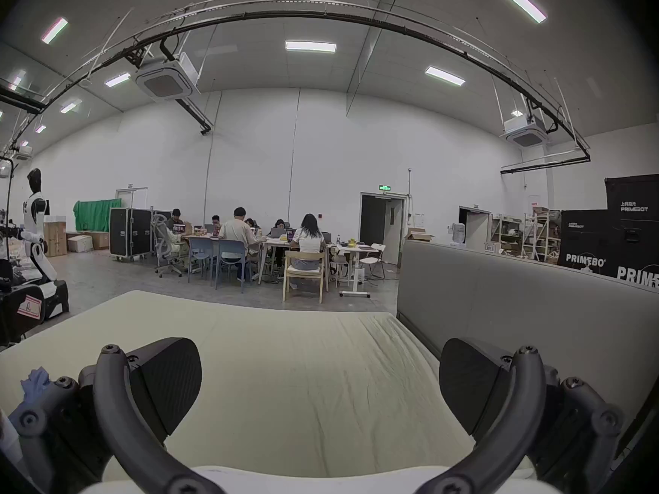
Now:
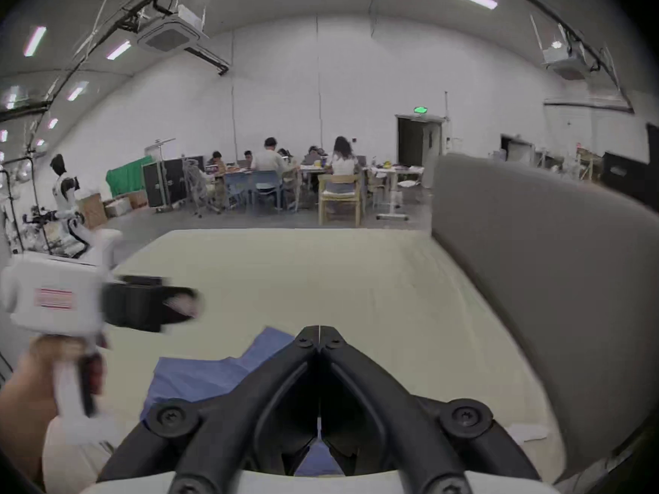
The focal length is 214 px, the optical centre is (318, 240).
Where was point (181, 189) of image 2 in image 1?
[144, 242]
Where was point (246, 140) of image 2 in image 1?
[216, 204]
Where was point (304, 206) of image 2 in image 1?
[267, 279]
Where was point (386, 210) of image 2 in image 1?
[349, 287]
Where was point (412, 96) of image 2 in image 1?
[377, 175]
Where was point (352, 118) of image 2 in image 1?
[319, 192]
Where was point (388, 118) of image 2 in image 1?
[354, 195]
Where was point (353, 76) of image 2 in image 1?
[324, 153]
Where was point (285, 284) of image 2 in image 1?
[259, 370]
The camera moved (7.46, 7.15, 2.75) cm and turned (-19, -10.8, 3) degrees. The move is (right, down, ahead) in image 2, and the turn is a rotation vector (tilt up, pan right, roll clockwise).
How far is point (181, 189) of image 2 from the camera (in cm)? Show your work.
Same point in image 1: (144, 242)
Lens distortion: too large to triangulate
Estimated depth ≈ 495.7 cm
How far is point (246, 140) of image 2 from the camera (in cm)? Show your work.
Same point in image 1: (216, 204)
Lens distortion: too large to triangulate
Estimated depth ≈ 563.5 cm
